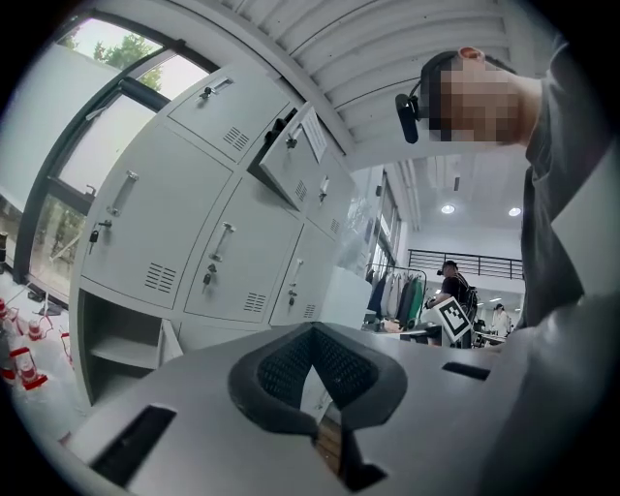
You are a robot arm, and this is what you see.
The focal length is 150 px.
(1) Hey, which is nearer the camera, point (226, 309) or point (383, 130)?
Solution: That's point (226, 309).
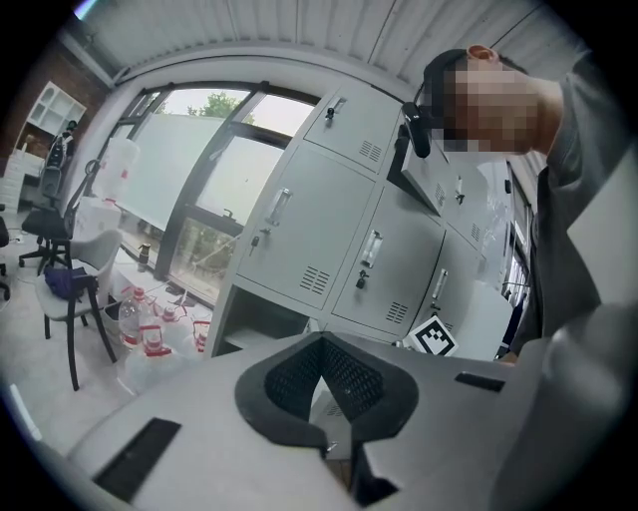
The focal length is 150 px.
(2) Hey, which is nearer the camera, point (222, 177) or point (306, 199)?
Solution: That's point (306, 199).
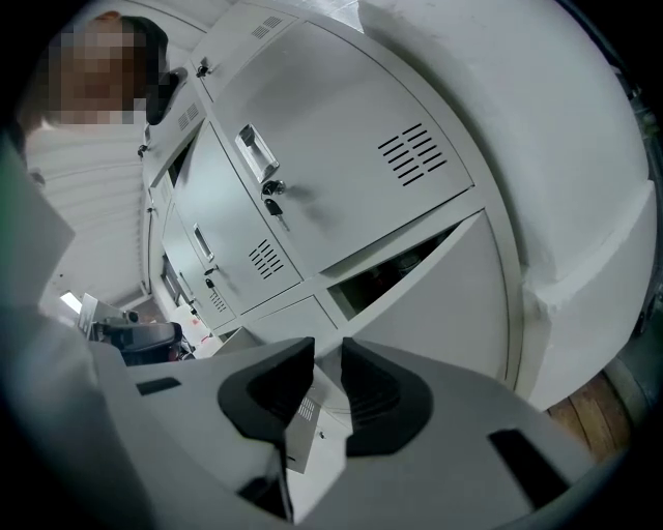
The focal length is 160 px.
(3) Hey, which is nearer the camera, point (240, 335) or point (396, 236)?
Solution: That's point (396, 236).
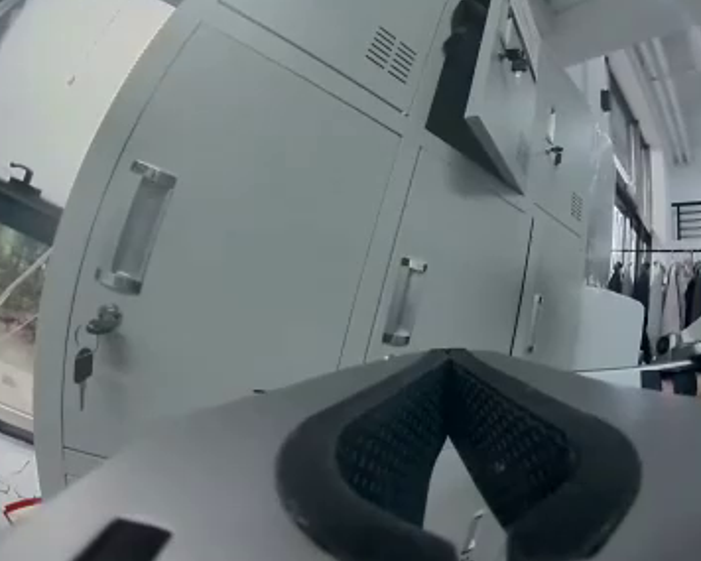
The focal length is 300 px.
(4) Hey, which is nearer the camera, point (388, 416) or point (623, 144)?
Solution: That's point (388, 416).
